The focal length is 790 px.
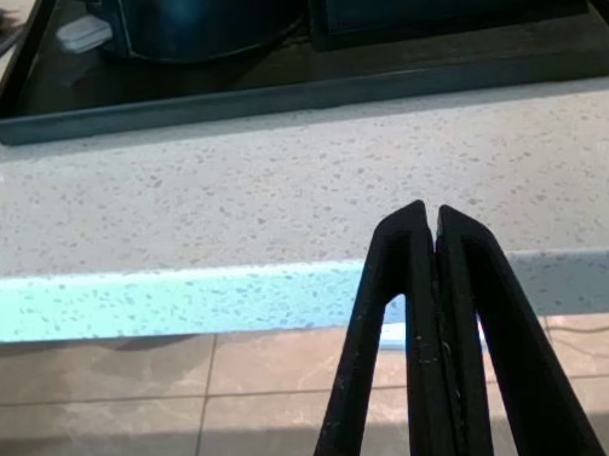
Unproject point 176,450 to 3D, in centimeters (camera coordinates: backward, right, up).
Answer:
(-135.3, -21.8, -38.4)

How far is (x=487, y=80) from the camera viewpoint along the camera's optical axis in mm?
429

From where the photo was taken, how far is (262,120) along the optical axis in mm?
435

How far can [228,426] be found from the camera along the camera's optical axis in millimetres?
1376

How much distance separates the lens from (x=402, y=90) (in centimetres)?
43.2

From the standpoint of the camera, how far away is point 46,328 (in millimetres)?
365

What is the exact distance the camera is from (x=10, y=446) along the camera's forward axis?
55.34 inches

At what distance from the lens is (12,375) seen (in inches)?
59.98

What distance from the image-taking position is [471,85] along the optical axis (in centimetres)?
43.2

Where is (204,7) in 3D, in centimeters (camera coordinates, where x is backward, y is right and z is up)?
(-46.0, -5.6, 12.5)

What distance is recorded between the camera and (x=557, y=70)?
42.5 cm
